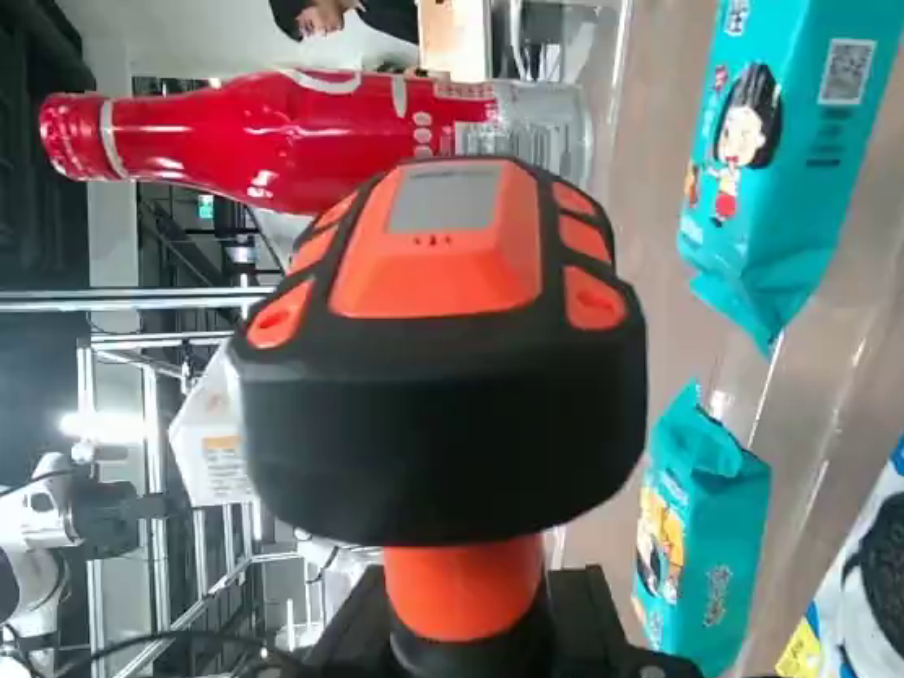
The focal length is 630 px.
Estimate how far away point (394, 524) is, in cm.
7.5
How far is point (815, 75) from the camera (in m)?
0.16
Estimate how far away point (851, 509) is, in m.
0.22
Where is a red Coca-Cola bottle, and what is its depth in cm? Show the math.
Position in the image: (308, 132)
Edge pixels: (44, 142), (589, 142)
Size in pixels = 589 − 44 = 545 px
Real size ≈ 18.5 cm
Depth = focal length × real size / size in pixels = 630 × 18.5 / 545 = 21.4 cm
